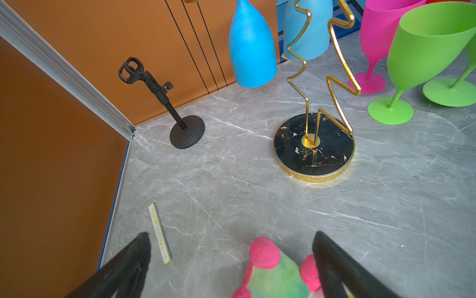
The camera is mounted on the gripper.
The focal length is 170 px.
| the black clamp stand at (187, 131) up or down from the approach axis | down |
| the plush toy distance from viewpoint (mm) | 214 |
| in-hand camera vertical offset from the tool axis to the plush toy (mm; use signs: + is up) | -151 |
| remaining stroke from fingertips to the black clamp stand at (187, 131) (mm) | 388 |
